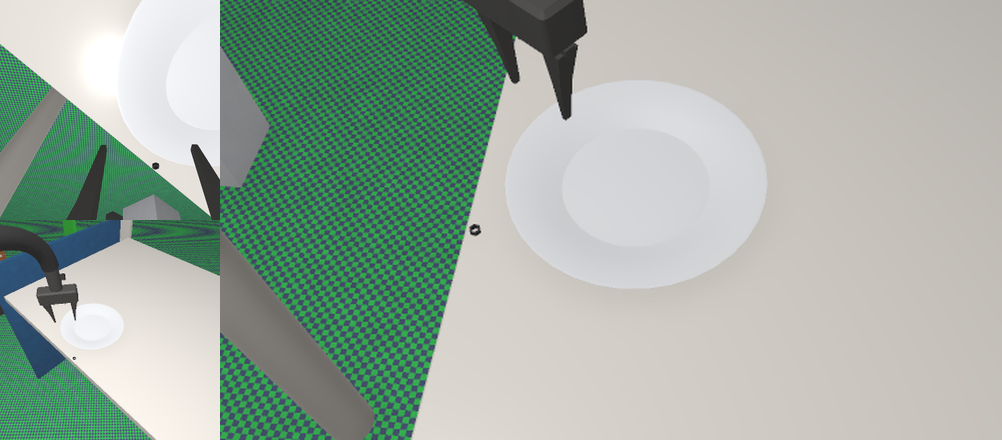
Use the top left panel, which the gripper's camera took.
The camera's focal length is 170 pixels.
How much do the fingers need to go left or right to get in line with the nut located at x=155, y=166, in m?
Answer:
right: 0.020 m
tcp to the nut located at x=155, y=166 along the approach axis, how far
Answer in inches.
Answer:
approximately 2.8 in
